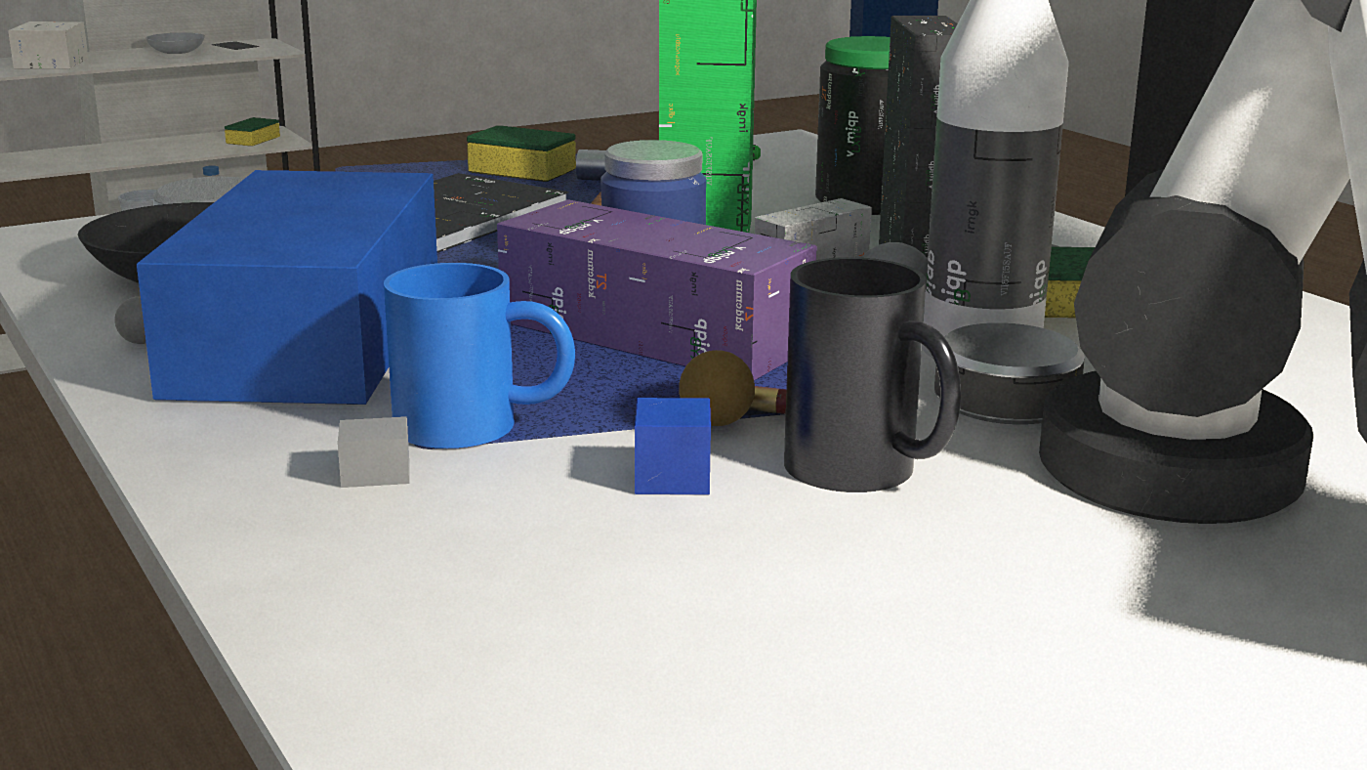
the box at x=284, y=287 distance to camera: 35.0 in
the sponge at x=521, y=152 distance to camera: 55.7 in
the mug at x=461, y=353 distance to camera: 32.9 in
